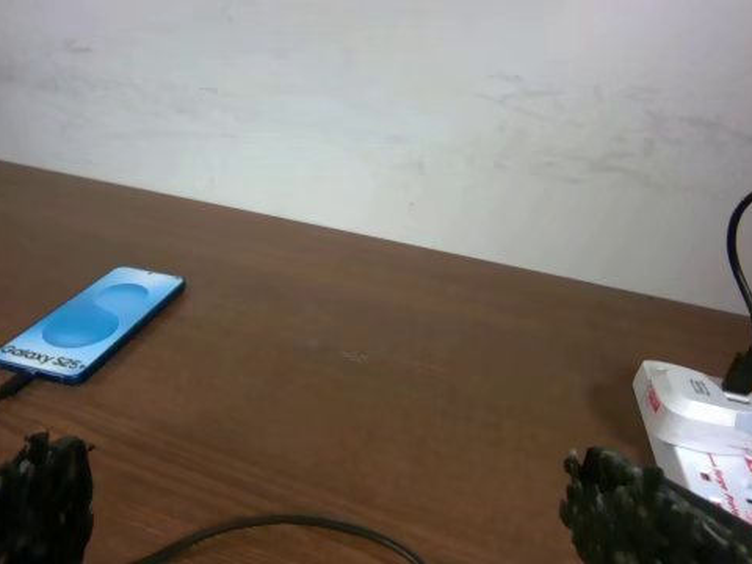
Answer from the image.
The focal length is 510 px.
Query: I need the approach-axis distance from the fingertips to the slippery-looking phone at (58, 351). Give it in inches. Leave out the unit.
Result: 9.6
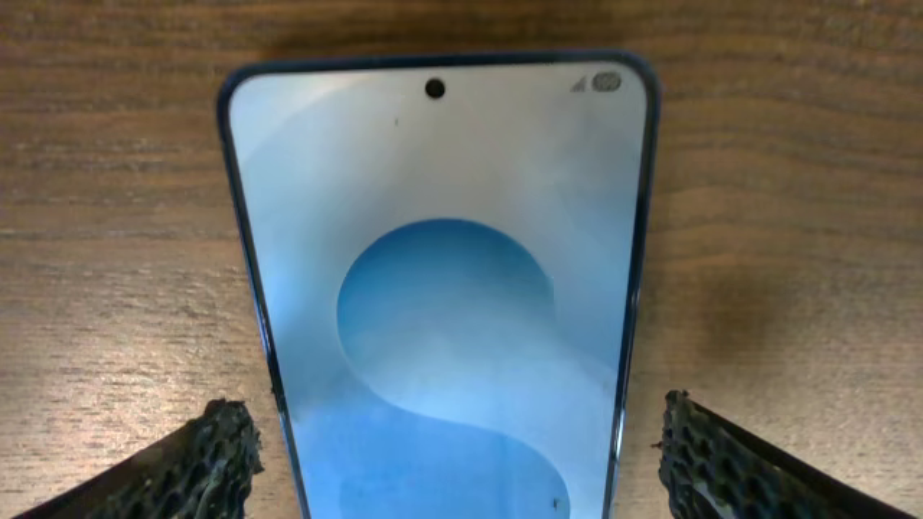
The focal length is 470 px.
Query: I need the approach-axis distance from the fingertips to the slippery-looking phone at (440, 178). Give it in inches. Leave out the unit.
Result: 0.4
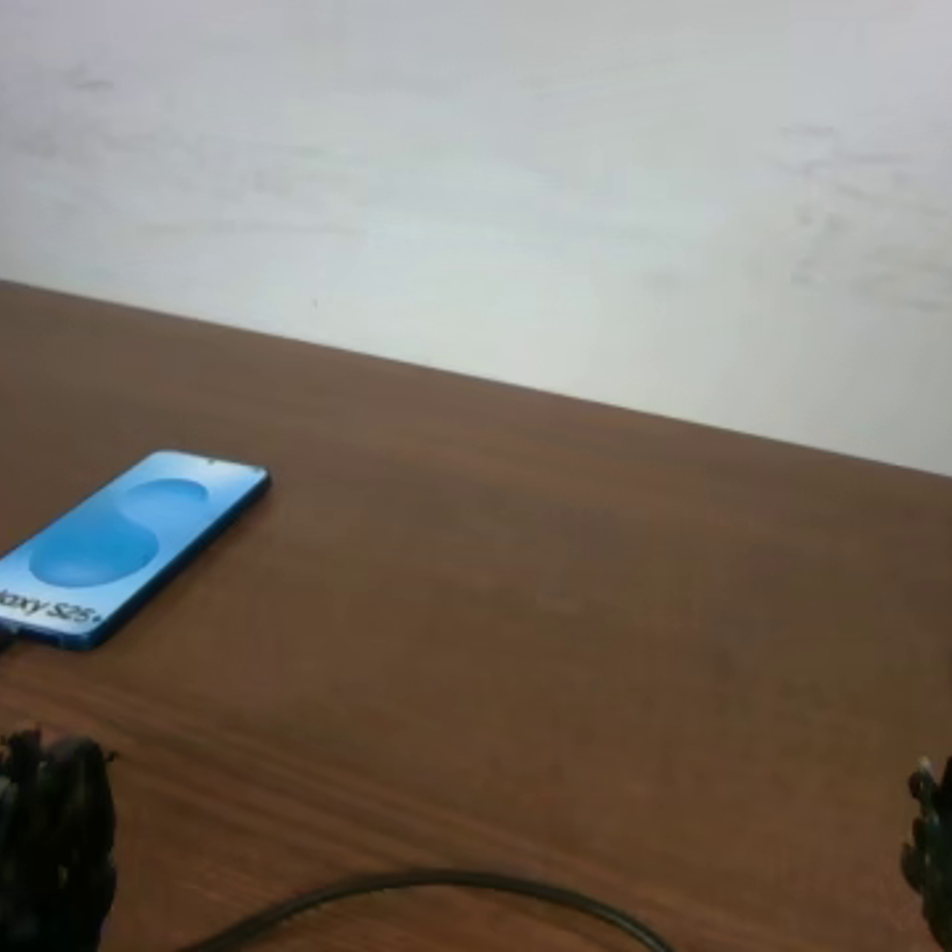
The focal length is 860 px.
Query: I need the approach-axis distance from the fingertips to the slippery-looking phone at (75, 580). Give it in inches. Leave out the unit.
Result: 10.0
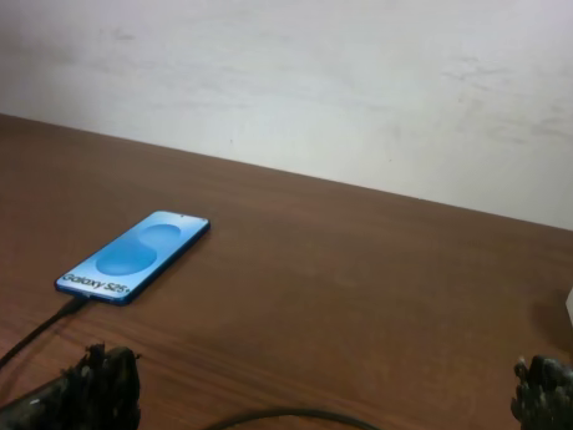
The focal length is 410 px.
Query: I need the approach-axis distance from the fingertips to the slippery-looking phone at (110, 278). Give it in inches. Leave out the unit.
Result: 9.6
